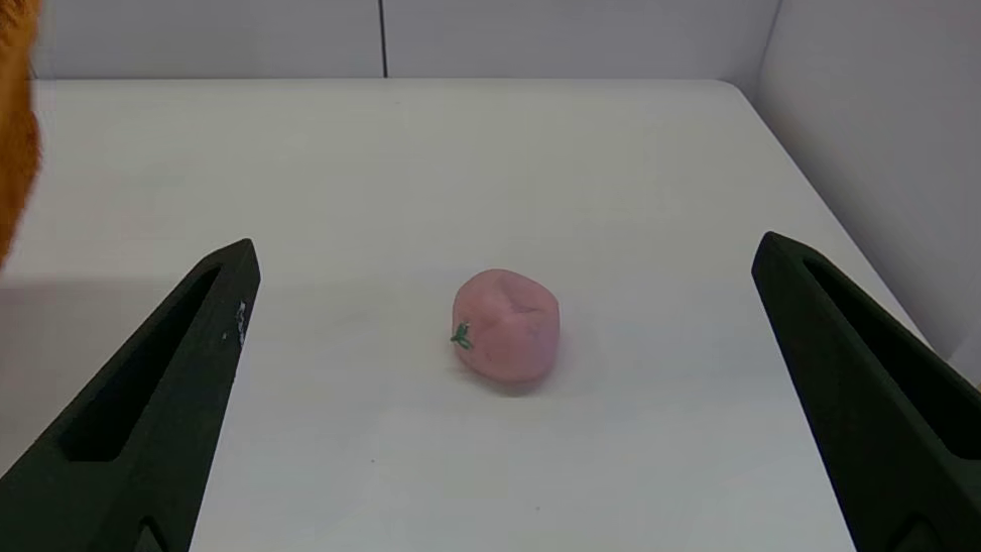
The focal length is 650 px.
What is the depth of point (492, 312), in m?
0.312
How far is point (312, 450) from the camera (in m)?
0.304
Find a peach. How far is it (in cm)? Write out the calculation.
Pixel: (505, 326)
Endpoints: (503, 386), (508, 270)
Span in pixels = sqrt((508 - 503)^2 + (386 - 270)^2) = 116 px
Physical span ≈ 5.9 cm
Depth = focal length * physical span / span in pixels = 650 * 5.9 / 116 = 33.1 cm
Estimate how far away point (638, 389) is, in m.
0.330
